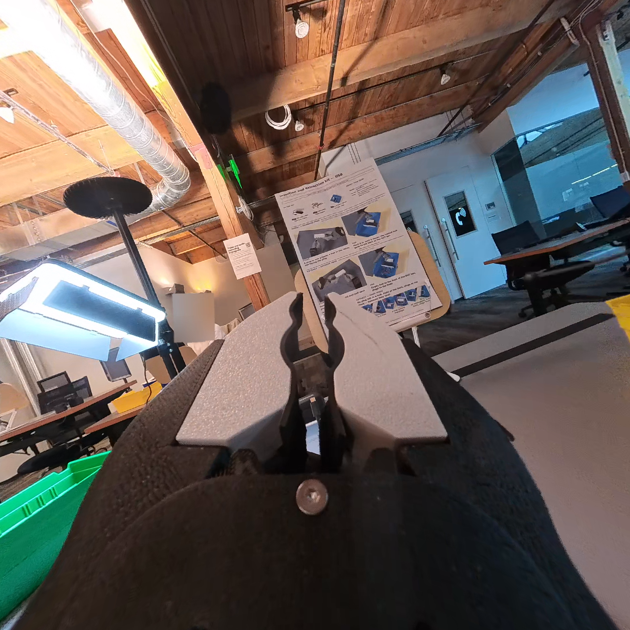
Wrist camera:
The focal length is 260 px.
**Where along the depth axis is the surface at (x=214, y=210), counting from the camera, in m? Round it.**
Its depth is about 4.68 m.

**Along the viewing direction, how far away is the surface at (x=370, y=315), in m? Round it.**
The camera is 0.11 m from the surface at (x=370, y=315).

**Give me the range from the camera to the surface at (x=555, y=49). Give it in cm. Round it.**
It's roughly 351 cm from the lens.

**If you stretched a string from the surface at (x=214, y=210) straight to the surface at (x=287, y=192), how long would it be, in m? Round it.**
4.59 m

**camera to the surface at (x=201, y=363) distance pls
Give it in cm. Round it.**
The depth is 8 cm.

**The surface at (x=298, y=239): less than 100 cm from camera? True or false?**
true

